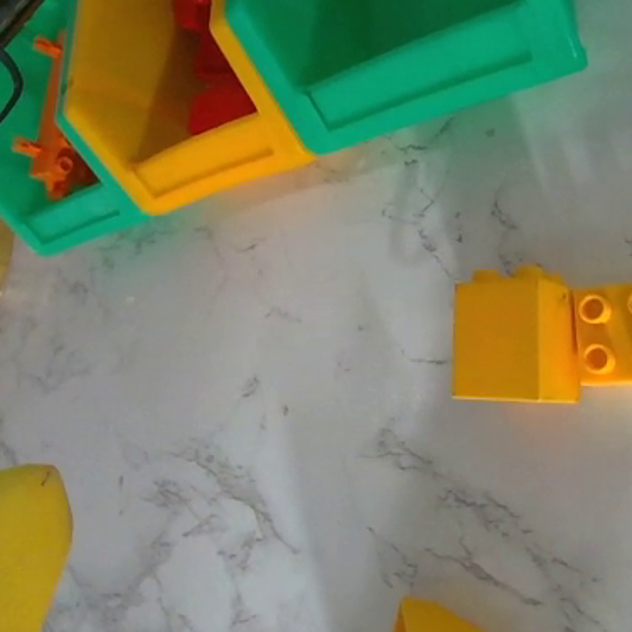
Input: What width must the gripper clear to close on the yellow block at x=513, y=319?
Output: 0.038 meters
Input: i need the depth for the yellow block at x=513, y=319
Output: 0.210 meters
